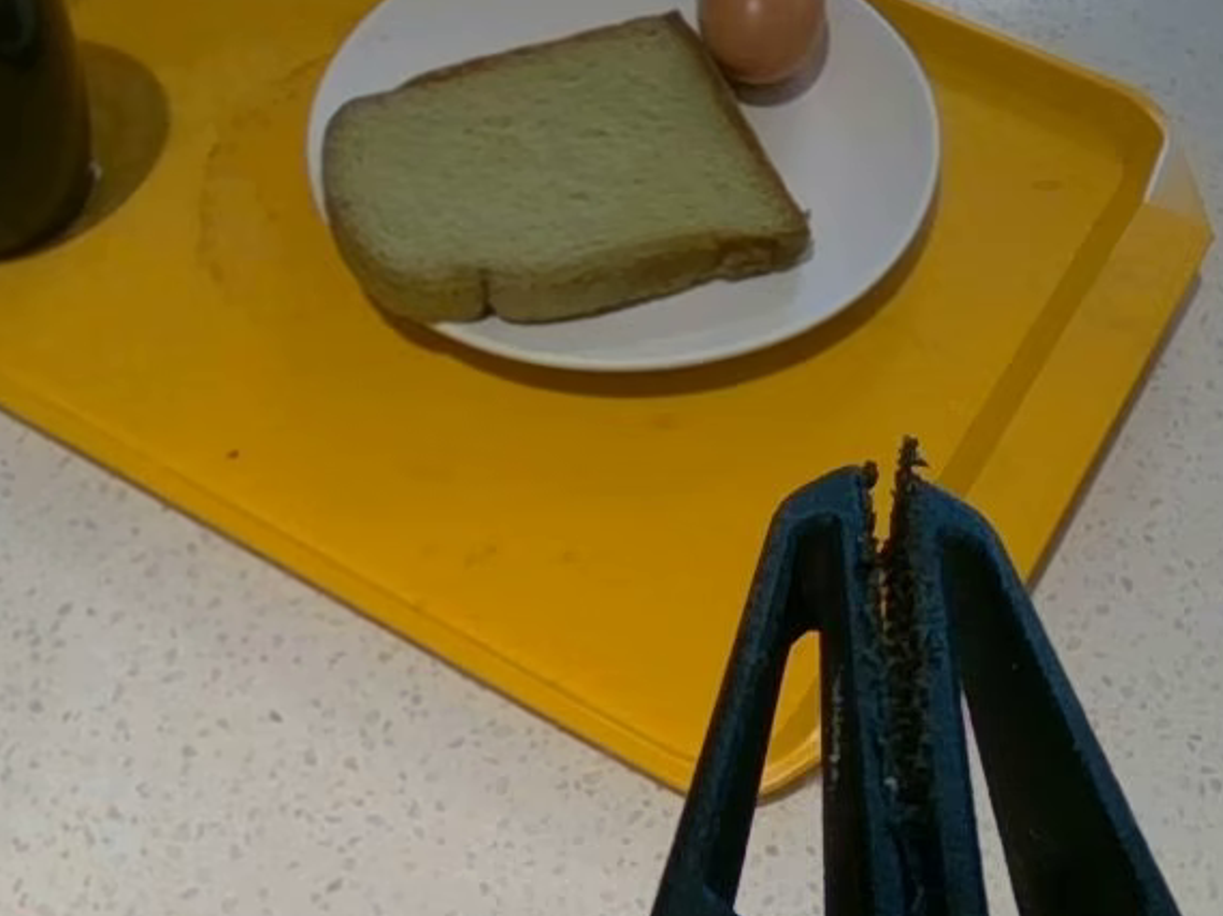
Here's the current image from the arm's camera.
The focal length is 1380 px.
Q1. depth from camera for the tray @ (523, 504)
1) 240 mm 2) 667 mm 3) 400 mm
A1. 3

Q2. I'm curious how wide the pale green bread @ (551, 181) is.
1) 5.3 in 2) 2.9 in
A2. 1

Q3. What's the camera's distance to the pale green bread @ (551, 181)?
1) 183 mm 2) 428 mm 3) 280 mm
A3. 2

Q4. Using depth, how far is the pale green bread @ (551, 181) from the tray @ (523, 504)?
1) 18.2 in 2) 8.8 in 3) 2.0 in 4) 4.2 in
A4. 4

